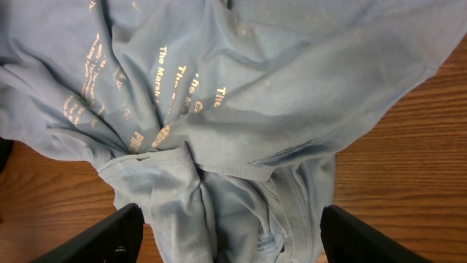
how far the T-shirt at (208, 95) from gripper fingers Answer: ~15.6 centimeters
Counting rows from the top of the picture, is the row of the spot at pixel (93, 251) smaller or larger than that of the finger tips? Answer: larger
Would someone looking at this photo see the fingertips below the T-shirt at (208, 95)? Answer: yes
